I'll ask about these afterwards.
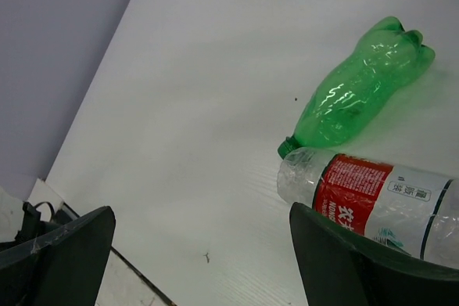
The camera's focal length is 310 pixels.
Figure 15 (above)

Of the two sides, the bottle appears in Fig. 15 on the right.
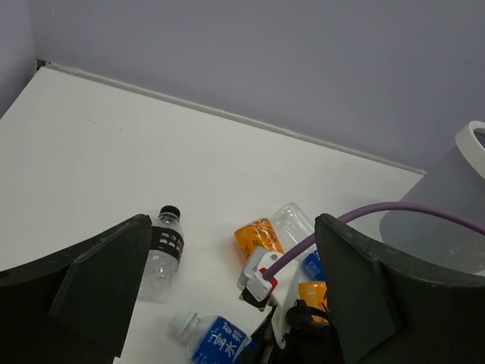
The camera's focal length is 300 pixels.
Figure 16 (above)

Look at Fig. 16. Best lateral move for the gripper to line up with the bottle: left.
